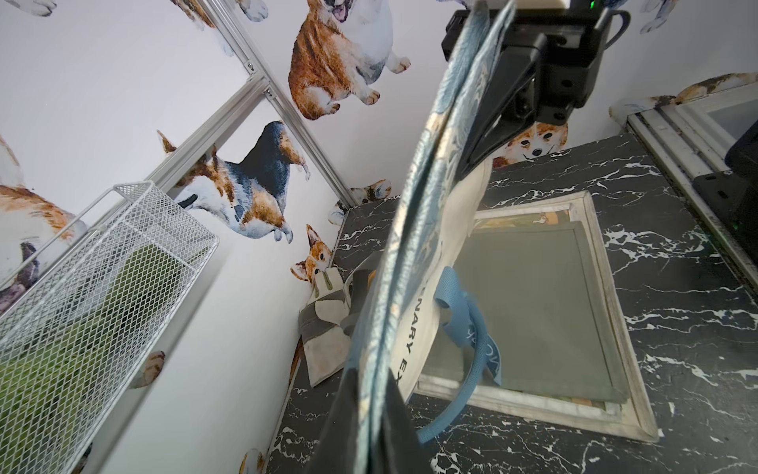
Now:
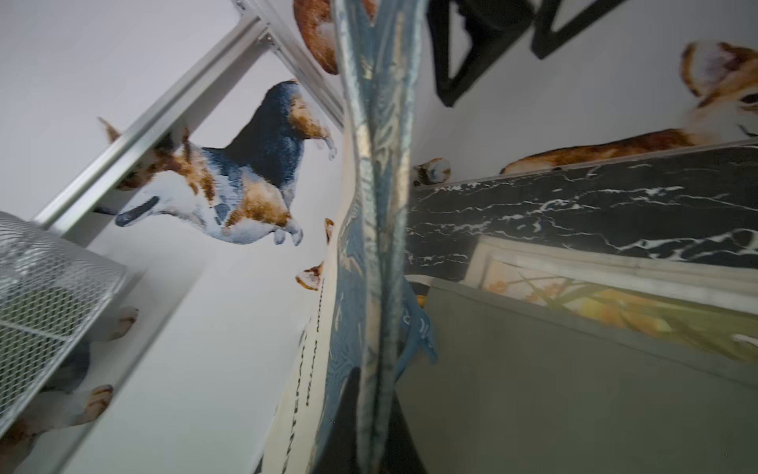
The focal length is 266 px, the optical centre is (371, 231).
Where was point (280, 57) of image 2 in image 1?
[272, 104]
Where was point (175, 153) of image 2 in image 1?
[208, 163]
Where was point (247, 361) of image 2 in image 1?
[262, 336]
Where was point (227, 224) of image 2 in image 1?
[243, 221]
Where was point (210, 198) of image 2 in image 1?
[231, 200]
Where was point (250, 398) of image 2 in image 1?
[265, 369]
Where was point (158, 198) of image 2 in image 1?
[196, 196]
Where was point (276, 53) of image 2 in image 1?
[270, 101]
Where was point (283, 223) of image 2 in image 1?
[279, 224]
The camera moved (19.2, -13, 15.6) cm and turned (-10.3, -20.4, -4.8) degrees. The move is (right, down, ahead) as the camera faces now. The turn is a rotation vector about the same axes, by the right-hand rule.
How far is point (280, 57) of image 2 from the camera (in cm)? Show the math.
Same point in image 1: (272, 104)
Lens distortion: small, but non-square pixels can throw off triangulation
Depth by eye: about 50.2 cm
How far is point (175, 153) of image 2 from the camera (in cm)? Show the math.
Same point in image 1: (208, 163)
Lens distortion: small
Without the rotation = (208, 163) rotated by (10.3, 20.4, 4.8) degrees = (320, 113)
Shift in x = 320 - 175 = 145 px
Pixels from centre = 320 - 371 = -51 px
Depth = (focal length * move right - pixels from centre * move ahead) / shift = (266 * 19.2 - (-51) * 15.6) / 145 = (5107.2 - (-795.6)) / 145 = 5902.8 / 145 = 40.7 cm
